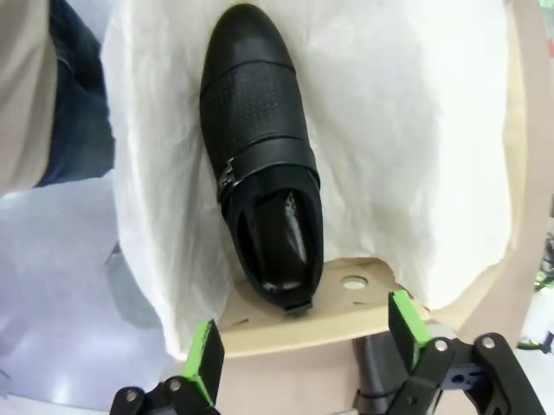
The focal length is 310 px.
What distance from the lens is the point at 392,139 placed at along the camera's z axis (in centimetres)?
24.5

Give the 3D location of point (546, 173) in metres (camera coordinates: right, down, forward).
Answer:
(0.425, -0.063, 0.366)

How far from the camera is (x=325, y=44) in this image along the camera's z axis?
27.2 centimetres

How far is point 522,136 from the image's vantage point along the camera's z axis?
0.987 feet

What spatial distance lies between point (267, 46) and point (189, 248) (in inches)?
7.30

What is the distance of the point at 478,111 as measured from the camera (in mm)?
256

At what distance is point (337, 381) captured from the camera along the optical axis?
15.72 inches

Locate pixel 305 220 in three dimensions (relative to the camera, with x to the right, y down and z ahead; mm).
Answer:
(20, 6, 236)

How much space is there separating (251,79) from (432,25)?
144mm

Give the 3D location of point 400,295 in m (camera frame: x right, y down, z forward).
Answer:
(0.051, 0.034, 0.122)

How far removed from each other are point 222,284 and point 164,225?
0.105 m

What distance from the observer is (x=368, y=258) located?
0.344 metres

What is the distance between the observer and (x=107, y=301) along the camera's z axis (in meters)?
1.278

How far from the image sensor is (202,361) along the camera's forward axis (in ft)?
0.341

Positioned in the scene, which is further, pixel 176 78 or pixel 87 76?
pixel 87 76

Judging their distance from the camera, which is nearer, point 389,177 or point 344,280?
point 389,177

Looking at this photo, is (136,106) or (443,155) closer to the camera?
(136,106)

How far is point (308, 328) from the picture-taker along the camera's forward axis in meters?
0.244

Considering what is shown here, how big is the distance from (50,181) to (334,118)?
0.429 metres

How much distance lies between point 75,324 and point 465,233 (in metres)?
1.674

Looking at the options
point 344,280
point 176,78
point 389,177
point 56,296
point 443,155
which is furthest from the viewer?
point 56,296

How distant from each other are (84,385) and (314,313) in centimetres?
187.4

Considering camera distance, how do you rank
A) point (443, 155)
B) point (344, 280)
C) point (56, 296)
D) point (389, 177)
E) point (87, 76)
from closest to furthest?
point (443, 155) → point (389, 177) → point (344, 280) → point (87, 76) → point (56, 296)
